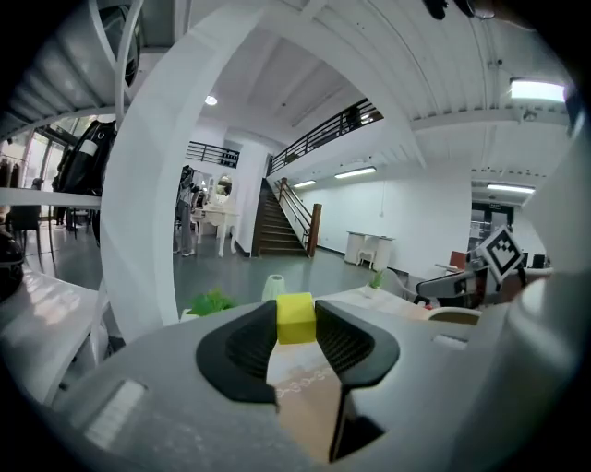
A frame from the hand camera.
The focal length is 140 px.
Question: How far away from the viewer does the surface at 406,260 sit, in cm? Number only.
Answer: 245.1

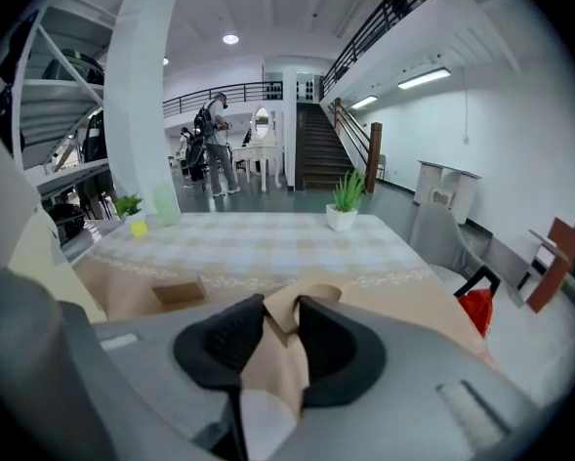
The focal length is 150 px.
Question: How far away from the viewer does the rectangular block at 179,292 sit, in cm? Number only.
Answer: 14.4

